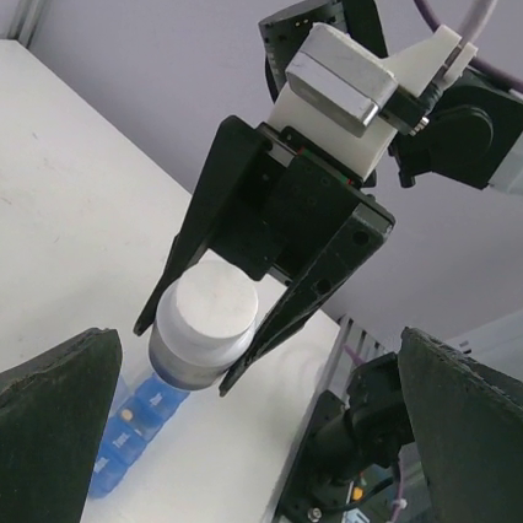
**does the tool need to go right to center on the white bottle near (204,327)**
No

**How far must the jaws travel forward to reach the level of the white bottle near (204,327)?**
~38 mm

